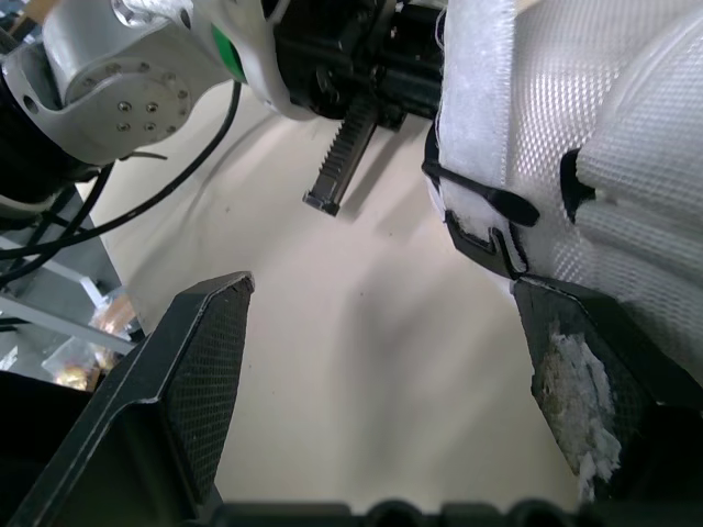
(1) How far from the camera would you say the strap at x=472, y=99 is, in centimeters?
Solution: 9.0 cm.
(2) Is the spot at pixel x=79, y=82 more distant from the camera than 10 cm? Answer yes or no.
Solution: Yes.
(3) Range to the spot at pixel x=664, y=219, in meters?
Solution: 0.065 m.
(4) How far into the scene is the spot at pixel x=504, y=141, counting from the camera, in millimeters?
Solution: 87 mm.
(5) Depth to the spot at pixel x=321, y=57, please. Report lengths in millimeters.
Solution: 134 mm.
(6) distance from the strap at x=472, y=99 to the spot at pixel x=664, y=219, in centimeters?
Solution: 4.4 cm.
